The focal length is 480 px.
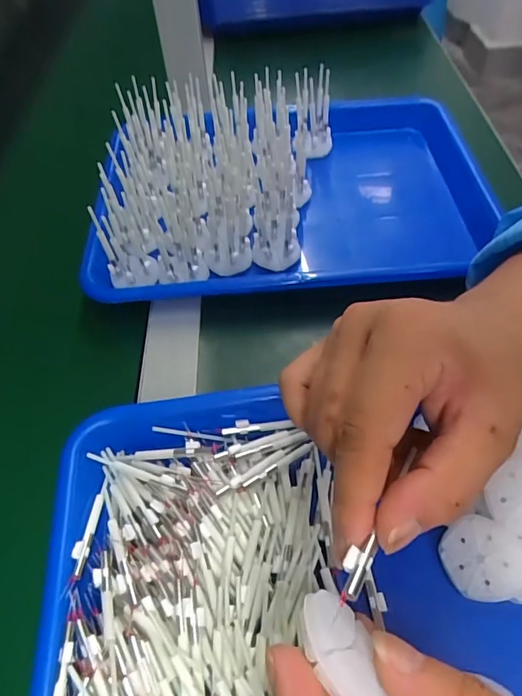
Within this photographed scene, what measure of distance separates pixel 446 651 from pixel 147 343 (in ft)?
0.860

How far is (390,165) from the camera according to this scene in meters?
0.474

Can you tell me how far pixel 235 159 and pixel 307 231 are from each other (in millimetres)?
89

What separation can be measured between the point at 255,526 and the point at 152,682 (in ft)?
0.265

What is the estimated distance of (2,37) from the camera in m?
1.137

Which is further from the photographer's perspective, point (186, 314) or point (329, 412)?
point (186, 314)

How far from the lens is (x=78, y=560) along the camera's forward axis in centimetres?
24.0

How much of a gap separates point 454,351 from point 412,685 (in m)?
0.109

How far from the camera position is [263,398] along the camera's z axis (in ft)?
0.948

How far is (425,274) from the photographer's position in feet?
1.142

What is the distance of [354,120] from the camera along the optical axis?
1.609ft

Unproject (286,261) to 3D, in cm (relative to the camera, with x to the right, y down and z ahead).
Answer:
(2.1, -6.9, 38.1)

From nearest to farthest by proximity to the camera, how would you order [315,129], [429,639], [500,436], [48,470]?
[500,436]
[429,639]
[315,129]
[48,470]

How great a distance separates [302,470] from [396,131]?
387mm

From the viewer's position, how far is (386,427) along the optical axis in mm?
171

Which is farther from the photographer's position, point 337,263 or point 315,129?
point 315,129

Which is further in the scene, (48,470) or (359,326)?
(48,470)

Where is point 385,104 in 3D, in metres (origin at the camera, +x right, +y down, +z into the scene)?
(0.127, -0.249, 0.485)

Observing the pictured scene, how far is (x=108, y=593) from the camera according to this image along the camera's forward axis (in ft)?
0.745

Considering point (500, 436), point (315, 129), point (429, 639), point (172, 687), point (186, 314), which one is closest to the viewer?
point (500, 436)

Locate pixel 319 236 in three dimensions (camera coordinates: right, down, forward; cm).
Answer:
(5.1, -9.6, 41.2)

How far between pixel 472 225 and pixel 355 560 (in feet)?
1.514

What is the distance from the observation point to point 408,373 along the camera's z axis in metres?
0.172
